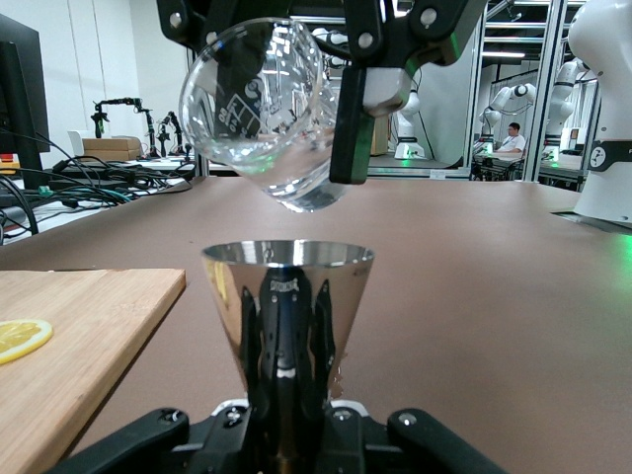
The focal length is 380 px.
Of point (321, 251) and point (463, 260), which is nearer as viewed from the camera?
point (321, 251)

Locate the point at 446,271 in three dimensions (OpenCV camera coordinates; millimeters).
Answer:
(150, 35, 450)

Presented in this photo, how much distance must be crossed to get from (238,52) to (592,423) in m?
0.290

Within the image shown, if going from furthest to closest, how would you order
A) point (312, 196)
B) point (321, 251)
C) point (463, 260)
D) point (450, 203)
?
1. point (450, 203)
2. point (463, 260)
3. point (312, 196)
4. point (321, 251)

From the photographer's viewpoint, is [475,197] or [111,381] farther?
[475,197]

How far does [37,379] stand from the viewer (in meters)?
0.211

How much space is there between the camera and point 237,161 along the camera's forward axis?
217 mm

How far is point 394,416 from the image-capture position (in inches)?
4.57

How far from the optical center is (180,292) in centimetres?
36.9

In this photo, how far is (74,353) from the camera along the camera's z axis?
0.778 feet

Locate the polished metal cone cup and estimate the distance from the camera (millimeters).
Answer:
[287, 296], 99 millimeters

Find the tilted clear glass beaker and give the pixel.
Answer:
(263, 109)

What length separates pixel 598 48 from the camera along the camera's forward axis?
2.175ft

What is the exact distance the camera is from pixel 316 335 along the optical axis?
0.338 feet

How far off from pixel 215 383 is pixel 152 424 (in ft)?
0.446

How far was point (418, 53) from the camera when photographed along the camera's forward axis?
0.186 meters

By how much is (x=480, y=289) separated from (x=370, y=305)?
0.125 meters

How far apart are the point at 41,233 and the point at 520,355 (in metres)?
0.654

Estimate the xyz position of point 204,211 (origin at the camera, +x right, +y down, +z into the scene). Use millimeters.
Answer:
(-228, -59, 762)
